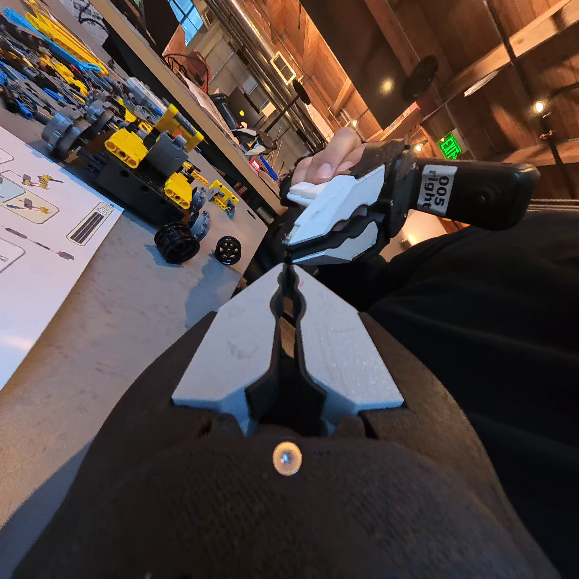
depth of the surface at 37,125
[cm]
19.2cm.
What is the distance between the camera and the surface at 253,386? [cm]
6.8cm.
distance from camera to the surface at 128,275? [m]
0.161m.
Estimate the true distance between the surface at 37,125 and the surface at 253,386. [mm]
274mm.
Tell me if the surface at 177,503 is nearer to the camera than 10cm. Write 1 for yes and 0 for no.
1
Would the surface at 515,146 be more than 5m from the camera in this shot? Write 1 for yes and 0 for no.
0
